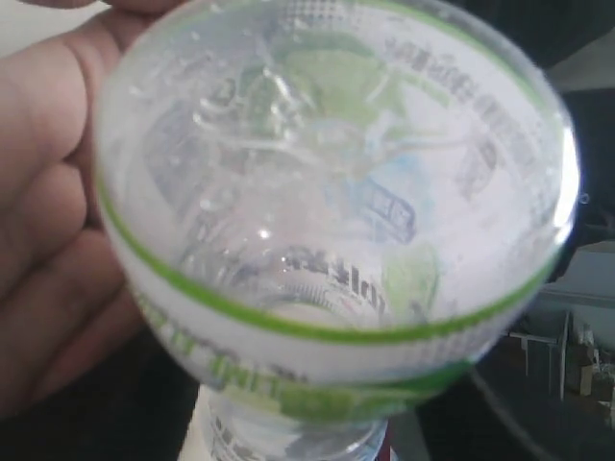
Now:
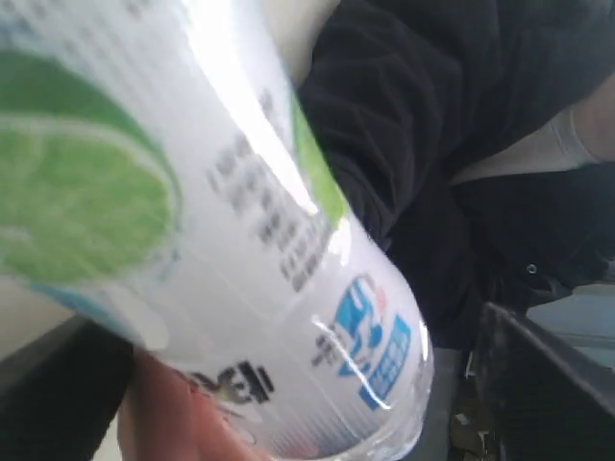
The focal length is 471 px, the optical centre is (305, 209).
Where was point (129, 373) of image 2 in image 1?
on the gripper
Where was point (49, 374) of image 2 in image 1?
on the gripper
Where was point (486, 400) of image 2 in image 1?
on the gripper
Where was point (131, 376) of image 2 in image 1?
on the gripper
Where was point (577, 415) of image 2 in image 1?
on the gripper
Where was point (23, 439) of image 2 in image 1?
on the gripper
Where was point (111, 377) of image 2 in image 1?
on the gripper
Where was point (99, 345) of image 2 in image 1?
on the gripper
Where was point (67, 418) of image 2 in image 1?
on the gripper
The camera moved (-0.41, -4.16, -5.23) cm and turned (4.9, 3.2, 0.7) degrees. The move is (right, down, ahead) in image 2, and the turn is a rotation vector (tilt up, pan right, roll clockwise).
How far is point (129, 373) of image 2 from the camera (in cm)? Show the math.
Match in image 1: it moves with the camera, so can't triangulate
Depth ≈ 11.7 cm
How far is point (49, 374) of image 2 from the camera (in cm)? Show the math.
Match in image 1: it moves with the camera, so can't triangulate
Depth ≈ 8.3 cm
